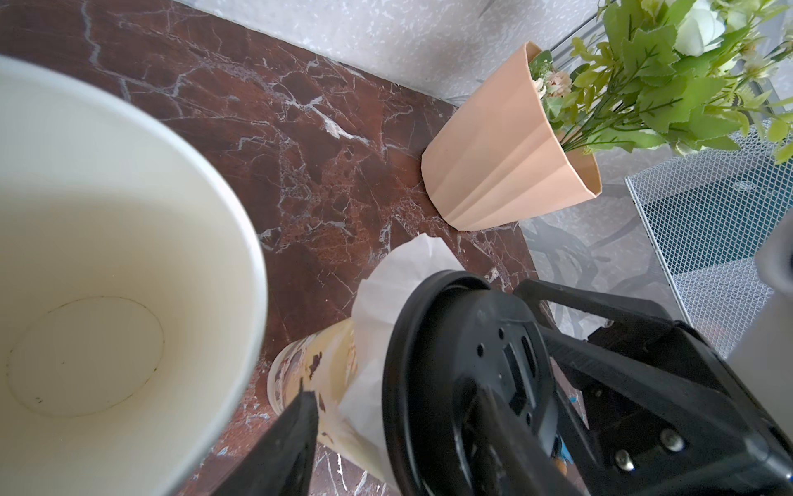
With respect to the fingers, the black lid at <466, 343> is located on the right.
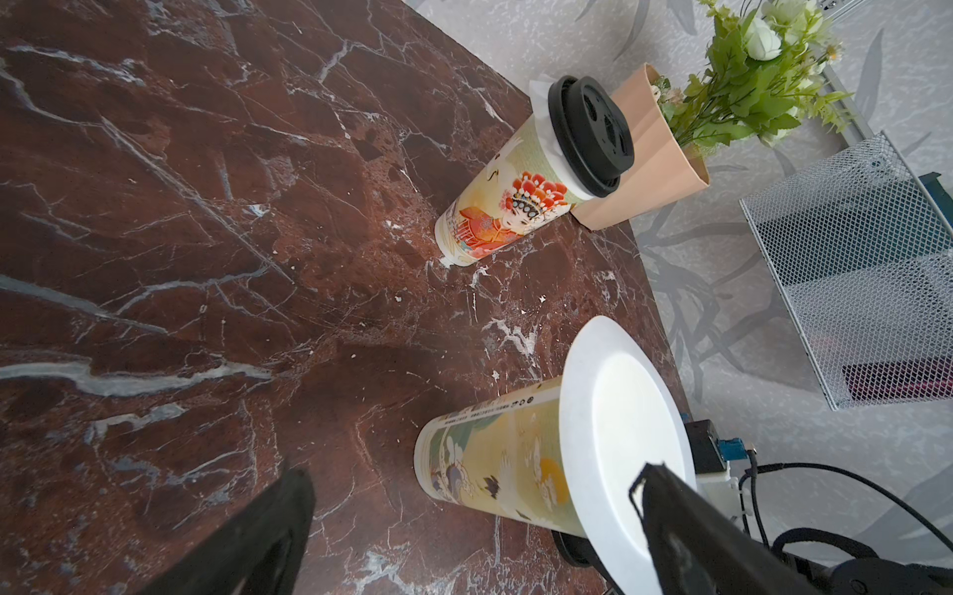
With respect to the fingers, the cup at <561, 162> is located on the right.
